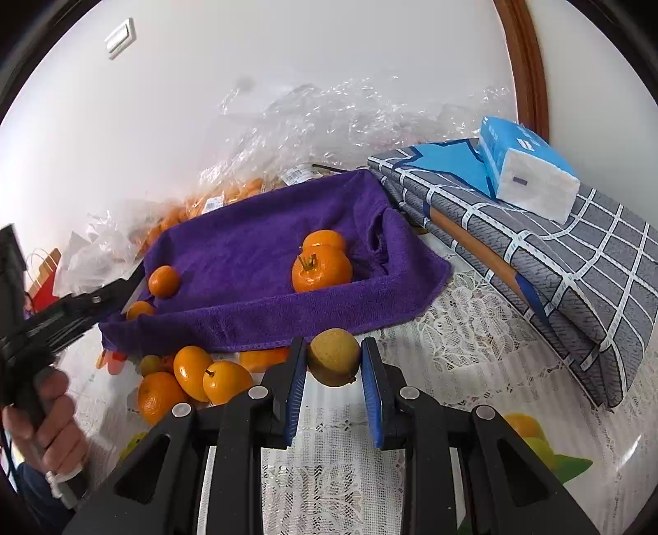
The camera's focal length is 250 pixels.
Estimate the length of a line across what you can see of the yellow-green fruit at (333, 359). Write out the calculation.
Physical size ~ 2.8 cm
Edge pixels: (332, 328), (335, 387)
Size in the image = sqrt((335 - 332)**2 + (387 - 328)**2) = 59 px
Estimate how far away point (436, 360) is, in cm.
13.6
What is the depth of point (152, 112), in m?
0.342
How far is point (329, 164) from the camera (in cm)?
34.3
